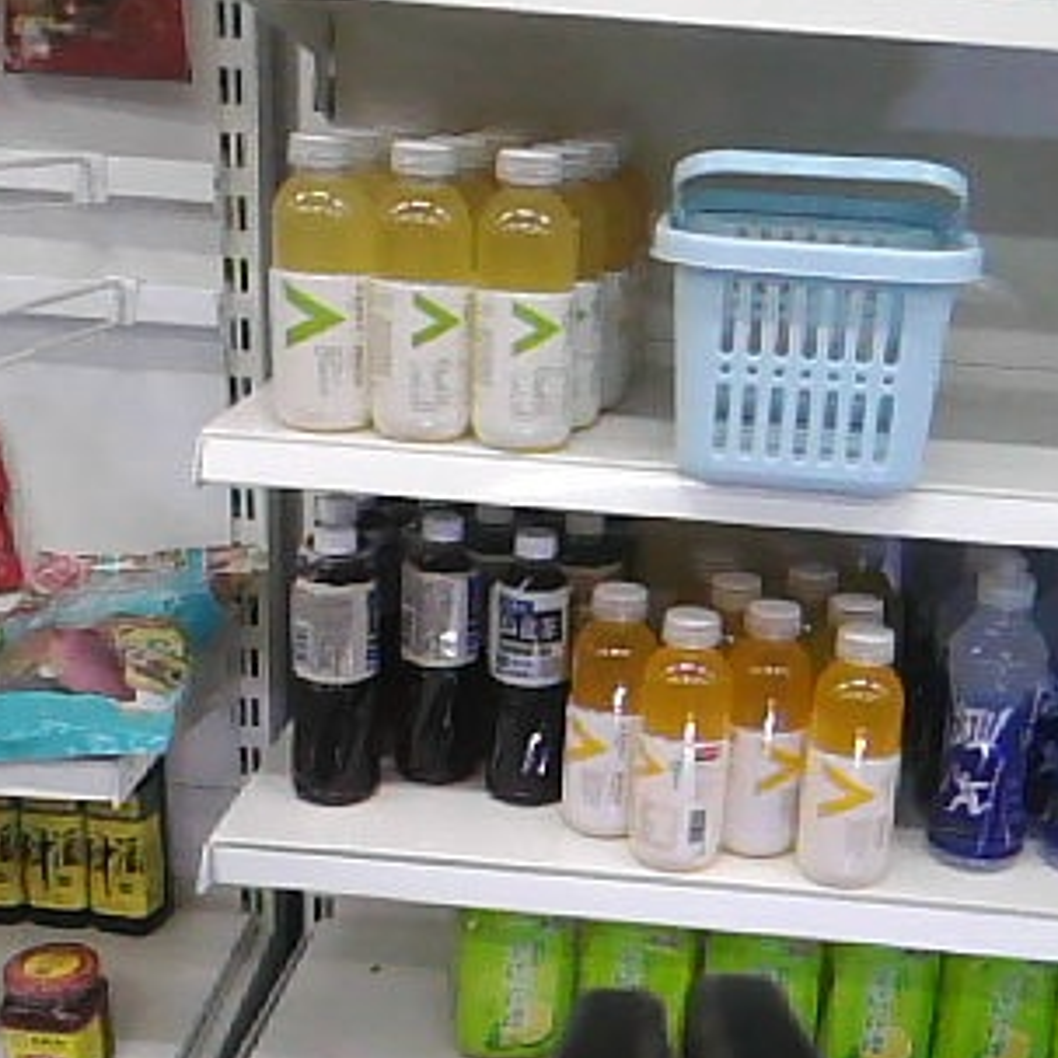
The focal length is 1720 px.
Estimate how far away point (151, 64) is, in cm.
131.6
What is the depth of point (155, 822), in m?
1.567
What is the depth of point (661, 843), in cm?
121.2
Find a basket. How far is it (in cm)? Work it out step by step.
Pixel: (825, 270)
Opposite edges: (674, 314), (946, 331)
Size in the image = sqrt((946 - 674)^2 + (331 - 314)^2) = 273 px
True size ≈ 16.3 cm
Distance = focal length * true size / size in the image = 1720 * 16.3 / 273 = 102.7 cm
